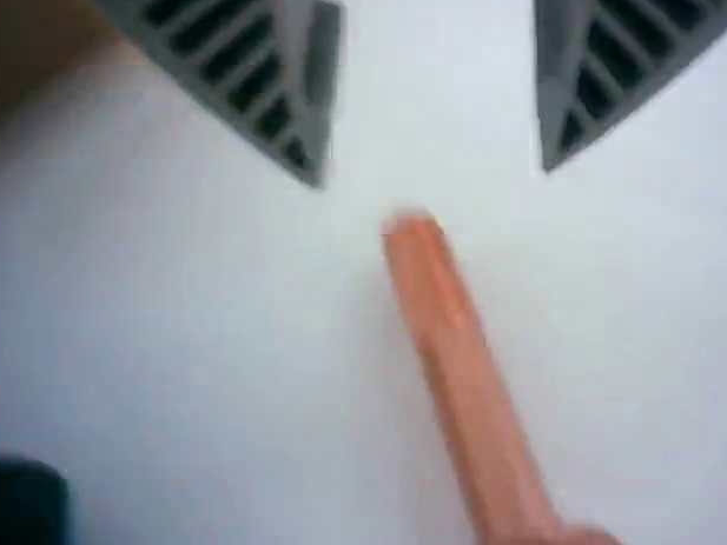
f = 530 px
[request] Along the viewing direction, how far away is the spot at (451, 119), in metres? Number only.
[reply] 0.152
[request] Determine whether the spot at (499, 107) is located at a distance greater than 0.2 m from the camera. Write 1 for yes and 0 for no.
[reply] 0
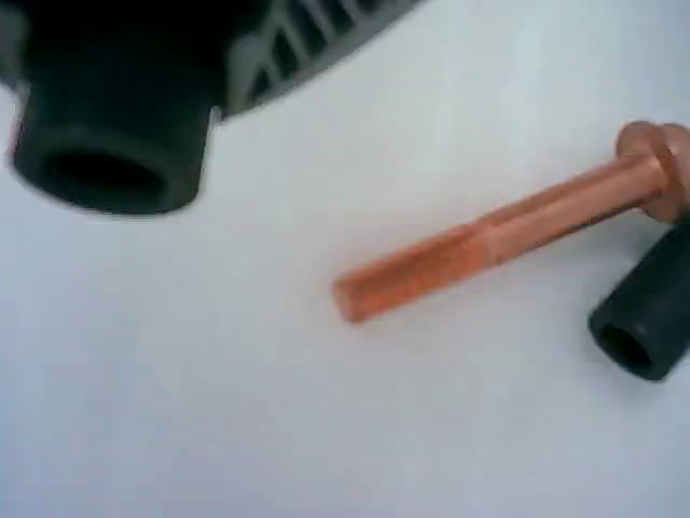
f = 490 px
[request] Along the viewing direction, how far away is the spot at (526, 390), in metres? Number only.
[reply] 0.190
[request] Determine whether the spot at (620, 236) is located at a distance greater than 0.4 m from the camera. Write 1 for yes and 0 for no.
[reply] 0
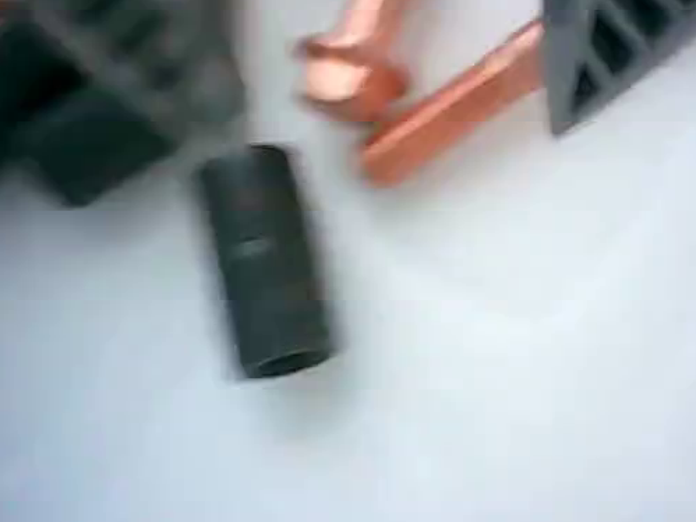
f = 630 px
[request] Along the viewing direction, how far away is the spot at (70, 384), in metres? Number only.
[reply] 0.199
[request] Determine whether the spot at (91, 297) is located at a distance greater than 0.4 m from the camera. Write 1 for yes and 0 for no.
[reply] 0
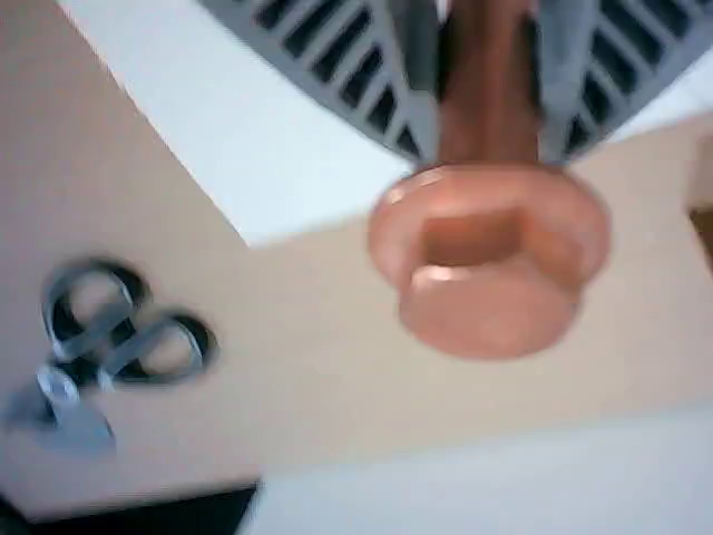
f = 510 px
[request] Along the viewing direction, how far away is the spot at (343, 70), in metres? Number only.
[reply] 0.075
